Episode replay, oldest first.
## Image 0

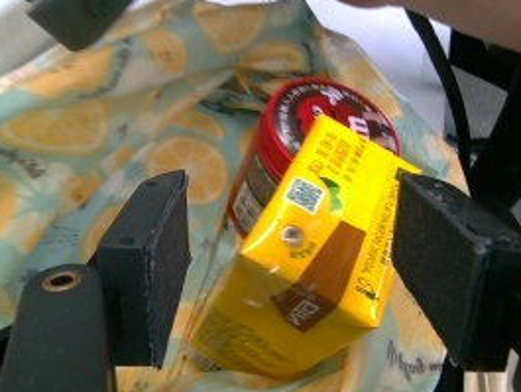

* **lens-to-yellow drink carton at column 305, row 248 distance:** 11.4 centimetres
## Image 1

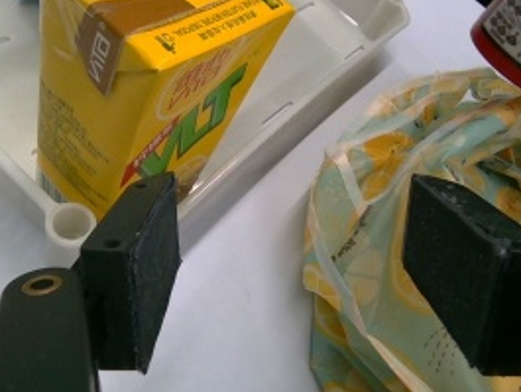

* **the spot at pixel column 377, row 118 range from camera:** 25.9 centimetres
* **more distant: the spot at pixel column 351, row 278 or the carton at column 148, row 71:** the spot at pixel column 351, row 278
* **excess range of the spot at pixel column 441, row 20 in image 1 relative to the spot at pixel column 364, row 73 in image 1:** 10.6 centimetres
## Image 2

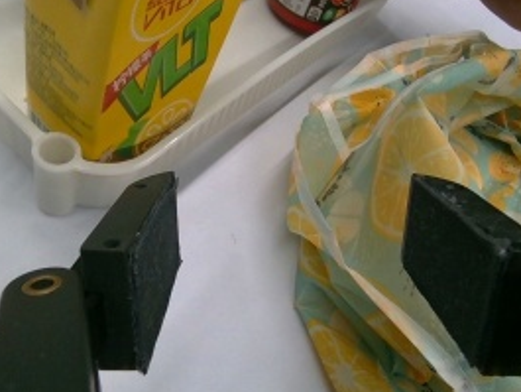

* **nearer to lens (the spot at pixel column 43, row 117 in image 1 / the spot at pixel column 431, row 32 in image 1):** the spot at pixel column 43, row 117 in image 1
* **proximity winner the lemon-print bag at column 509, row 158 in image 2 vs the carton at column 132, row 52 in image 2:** the carton
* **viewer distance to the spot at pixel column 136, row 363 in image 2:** 7.5 centimetres
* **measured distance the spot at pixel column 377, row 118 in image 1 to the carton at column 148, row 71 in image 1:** 18.6 centimetres
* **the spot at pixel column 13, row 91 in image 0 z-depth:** 13.6 centimetres
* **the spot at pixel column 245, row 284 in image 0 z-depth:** 11.8 centimetres
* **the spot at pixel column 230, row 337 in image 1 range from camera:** 18.8 centimetres
